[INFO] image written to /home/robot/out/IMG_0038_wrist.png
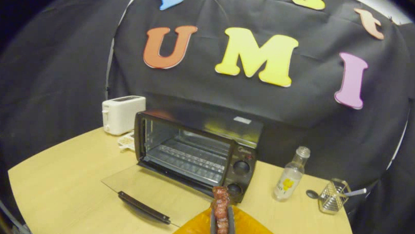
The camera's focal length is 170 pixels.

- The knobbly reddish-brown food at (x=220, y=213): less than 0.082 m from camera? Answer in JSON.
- {"answer": false}
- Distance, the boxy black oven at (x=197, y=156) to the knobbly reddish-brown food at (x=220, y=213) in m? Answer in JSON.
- {"answer_m": 0.446}
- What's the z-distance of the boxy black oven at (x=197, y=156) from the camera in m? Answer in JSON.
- {"answer_m": 0.543}
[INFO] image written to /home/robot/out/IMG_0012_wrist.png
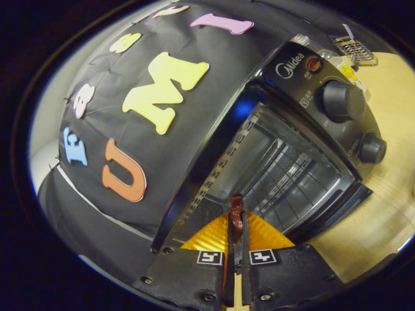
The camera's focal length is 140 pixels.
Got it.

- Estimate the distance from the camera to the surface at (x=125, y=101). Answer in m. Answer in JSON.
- {"answer_m": 0.501}
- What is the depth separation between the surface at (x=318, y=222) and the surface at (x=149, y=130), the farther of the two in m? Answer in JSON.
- {"answer_m": 0.407}
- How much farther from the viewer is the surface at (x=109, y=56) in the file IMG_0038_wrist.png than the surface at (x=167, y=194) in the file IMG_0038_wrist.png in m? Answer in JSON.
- {"answer_m": 0.390}
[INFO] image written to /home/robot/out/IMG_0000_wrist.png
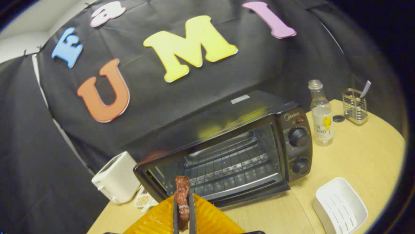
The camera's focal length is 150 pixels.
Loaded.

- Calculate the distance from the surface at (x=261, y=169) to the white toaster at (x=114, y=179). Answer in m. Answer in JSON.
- {"answer_m": 0.503}
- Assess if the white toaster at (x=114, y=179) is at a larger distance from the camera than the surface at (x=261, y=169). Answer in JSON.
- {"answer": true}
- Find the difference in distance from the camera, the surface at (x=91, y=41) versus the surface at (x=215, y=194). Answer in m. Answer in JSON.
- {"answer_m": 0.208}
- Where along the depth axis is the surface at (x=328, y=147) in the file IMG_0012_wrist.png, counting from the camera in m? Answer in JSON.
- {"answer_m": 0.083}
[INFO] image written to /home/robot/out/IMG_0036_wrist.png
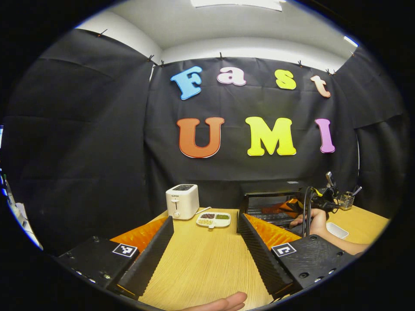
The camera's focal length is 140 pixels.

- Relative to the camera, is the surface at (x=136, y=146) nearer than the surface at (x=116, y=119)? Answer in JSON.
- {"answer": false}
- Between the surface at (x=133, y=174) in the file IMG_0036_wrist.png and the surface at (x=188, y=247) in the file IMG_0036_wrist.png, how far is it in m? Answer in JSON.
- {"answer_m": 0.591}
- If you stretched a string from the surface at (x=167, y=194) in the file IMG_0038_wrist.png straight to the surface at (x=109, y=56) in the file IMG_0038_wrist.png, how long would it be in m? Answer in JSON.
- {"answer_m": 0.899}
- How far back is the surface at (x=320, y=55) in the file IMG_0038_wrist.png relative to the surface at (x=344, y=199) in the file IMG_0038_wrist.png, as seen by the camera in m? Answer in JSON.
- {"answer_m": 0.240}
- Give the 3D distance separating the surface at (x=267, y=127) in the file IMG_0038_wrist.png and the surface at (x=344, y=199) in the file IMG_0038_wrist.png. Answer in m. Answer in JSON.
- {"answer_m": 0.480}
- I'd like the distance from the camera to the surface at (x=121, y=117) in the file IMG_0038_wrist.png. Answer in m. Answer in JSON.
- {"answer_m": 0.682}
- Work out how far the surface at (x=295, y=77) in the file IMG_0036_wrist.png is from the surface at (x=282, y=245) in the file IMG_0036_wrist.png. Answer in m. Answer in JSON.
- {"answer_m": 1.338}
